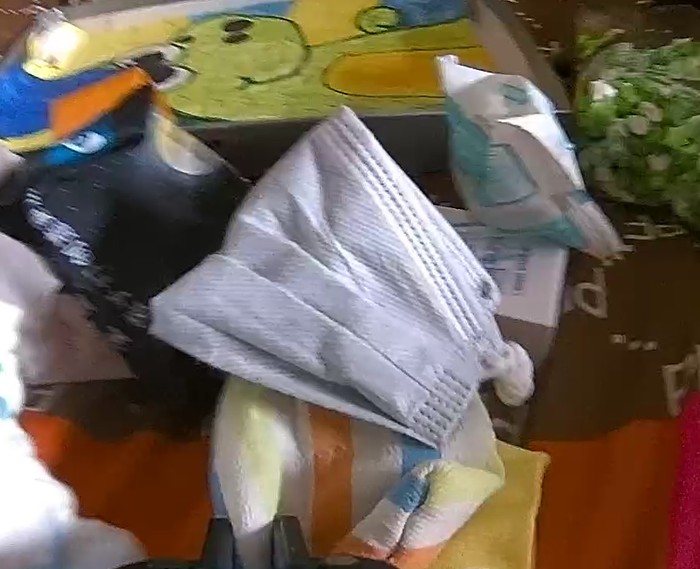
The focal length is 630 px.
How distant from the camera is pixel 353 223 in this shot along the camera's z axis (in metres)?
0.177

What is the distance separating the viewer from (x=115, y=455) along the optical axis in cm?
20.8

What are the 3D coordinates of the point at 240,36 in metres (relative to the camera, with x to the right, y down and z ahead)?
(-0.078, -0.193, 0.457)

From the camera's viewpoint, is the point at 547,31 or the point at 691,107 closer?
the point at 691,107

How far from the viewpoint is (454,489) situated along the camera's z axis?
0.149 m

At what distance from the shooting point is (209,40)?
1.498 ft

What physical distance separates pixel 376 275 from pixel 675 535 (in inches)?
4.53

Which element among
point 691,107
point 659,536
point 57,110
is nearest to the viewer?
point 659,536

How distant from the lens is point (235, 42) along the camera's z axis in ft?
1.479

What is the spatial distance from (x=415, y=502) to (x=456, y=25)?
41.0 centimetres

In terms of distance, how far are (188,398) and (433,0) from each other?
1.309ft

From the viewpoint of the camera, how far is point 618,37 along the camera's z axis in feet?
1.019

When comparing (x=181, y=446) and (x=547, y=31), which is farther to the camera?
(x=547, y=31)

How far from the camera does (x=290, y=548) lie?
10.7cm

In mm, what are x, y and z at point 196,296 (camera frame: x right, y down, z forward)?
(-40, 3, 162)

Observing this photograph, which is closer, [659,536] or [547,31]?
[659,536]

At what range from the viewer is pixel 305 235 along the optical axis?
0.175m

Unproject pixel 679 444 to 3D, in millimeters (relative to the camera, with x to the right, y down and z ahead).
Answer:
(109, 47, 181)

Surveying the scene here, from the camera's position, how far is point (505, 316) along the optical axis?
0.221 meters

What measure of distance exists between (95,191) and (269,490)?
127 mm

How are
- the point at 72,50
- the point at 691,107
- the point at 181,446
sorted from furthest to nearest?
the point at 72,50, the point at 691,107, the point at 181,446

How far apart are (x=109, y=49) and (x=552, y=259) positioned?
39.3cm

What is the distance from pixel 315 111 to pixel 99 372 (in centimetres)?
21.5
